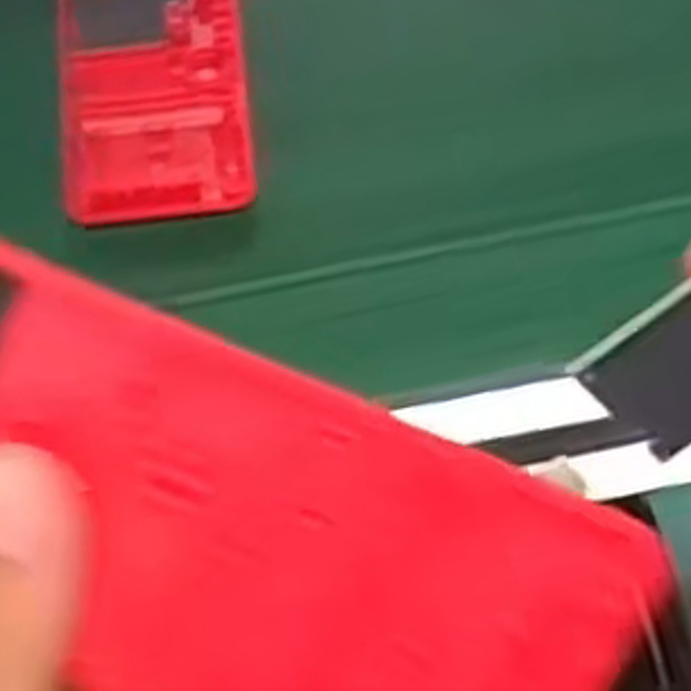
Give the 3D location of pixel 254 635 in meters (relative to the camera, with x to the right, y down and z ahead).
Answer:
(-0.014, 0.046, 0.235)

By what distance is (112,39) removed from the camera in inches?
19.98

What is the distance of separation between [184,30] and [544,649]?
324mm

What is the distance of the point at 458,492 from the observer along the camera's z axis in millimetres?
229

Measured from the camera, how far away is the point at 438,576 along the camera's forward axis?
0.235 m

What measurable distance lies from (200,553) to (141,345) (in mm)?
35

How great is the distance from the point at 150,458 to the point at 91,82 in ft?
0.991

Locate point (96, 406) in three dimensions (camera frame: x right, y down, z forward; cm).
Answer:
(-3.7, 0.9, 22.1)

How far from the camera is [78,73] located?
502 millimetres

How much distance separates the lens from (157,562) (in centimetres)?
22.7

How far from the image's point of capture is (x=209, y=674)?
23.5 centimetres

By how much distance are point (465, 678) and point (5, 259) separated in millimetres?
98

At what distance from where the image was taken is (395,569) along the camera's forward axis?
9.23 inches

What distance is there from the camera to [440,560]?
234mm

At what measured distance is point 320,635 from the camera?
23.7 cm

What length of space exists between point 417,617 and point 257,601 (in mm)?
26

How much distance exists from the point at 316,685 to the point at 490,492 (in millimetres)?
43

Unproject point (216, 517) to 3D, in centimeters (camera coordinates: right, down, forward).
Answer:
(-2.0, 2.6, 22.6)
